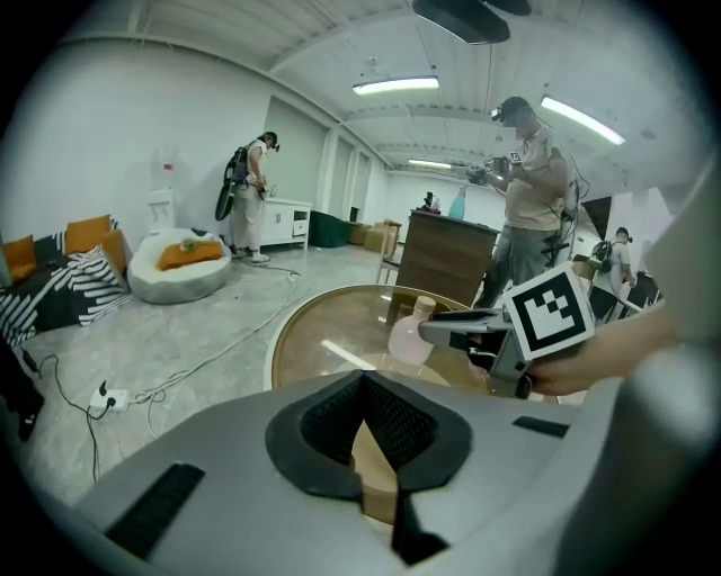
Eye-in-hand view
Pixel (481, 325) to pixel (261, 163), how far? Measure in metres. 2.260 m
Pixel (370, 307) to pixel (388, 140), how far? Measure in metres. 4.934 m
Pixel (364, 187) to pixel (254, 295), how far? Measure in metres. 4.643 m
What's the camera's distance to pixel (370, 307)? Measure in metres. 0.539 m
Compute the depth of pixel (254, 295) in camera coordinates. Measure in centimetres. 120.3 cm
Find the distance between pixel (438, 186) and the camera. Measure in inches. 175.8 in
